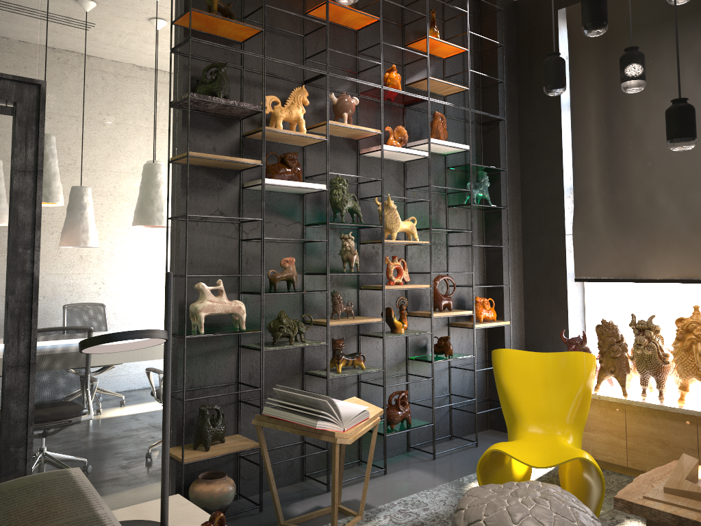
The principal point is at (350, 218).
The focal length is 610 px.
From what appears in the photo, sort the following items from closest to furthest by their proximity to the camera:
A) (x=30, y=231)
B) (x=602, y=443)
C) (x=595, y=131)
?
(x=30, y=231) → (x=602, y=443) → (x=595, y=131)

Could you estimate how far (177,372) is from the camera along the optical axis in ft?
11.7

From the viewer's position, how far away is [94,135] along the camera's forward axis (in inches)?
134

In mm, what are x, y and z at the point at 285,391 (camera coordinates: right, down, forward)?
(-356, 949, 3335)

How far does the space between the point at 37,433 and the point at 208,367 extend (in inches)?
37.7

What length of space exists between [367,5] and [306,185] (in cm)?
160

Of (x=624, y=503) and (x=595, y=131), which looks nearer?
(x=624, y=503)

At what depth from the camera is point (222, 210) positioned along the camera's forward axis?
3811mm

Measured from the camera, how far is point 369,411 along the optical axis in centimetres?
357

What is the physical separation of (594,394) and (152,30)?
12.5ft

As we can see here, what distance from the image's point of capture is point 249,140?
3.97 m

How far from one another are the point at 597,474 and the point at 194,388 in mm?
2321

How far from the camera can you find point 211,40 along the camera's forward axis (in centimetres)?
384

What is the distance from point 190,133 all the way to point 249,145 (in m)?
0.41

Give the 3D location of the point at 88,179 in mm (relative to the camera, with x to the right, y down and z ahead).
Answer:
(-1456, -218, 3366)

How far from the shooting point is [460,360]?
5.17m

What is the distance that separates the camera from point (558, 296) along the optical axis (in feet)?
17.2

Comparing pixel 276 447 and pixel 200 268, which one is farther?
pixel 276 447

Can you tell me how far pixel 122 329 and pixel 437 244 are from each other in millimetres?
2641

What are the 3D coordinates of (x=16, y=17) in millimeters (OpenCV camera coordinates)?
(-1757, -1061, 3187)

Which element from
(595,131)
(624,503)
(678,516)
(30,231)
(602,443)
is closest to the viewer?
(678,516)

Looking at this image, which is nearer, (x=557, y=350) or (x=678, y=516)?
(x=678, y=516)

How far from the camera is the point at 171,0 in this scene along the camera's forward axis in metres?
3.68
